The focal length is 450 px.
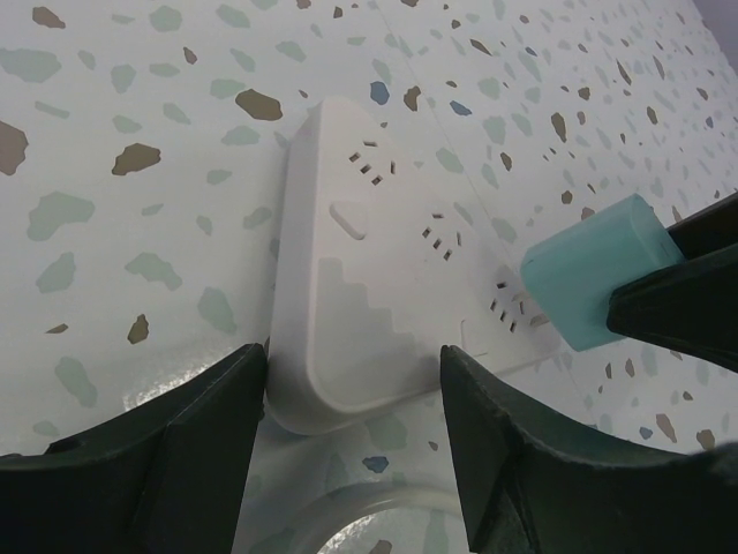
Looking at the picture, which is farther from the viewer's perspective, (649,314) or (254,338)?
(254,338)

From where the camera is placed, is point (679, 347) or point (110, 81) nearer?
point (679, 347)

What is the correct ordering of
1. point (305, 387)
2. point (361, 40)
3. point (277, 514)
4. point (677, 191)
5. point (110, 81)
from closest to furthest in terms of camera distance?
point (305, 387) < point (277, 514) < point (110, 81) < point (361, 40) < point (677, 191)

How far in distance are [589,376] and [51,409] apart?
9.86 inches

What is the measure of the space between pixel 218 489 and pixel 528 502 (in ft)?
0.230

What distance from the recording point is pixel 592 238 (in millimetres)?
143

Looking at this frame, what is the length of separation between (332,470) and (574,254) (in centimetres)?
11.7

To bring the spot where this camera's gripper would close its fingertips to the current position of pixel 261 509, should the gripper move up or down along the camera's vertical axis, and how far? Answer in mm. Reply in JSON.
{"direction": "down", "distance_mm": 55}

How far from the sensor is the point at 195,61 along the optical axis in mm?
198

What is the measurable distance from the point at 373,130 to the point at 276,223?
0.057m

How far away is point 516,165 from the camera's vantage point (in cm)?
28.1

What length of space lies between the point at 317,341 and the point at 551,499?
84 millimetres

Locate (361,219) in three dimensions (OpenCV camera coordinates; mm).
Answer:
(-5, -22, 163)

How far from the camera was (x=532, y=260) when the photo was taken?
0.161 metres

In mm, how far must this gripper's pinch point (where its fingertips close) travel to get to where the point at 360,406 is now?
22

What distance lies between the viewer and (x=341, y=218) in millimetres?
158

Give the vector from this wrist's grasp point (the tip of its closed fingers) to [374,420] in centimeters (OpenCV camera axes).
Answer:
(0.7, 3.3, 3.7)

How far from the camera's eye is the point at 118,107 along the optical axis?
0.175 meters

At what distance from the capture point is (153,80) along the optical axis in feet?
0.610

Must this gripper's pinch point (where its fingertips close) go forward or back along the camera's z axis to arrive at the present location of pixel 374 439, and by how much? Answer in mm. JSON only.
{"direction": "forward", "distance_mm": 34}

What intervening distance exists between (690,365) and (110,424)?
1.131 feet

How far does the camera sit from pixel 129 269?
16.0 centimetres

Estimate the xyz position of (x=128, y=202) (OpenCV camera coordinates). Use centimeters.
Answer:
(-9.3, -2.9, 16.6)

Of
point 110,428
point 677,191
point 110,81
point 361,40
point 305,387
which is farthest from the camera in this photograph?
point 677,191

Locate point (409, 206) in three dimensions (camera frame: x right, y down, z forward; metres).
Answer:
(0.014, -0.030, 0.183)

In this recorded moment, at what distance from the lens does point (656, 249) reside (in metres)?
0.136

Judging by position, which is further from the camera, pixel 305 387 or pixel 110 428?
pixel 305 387
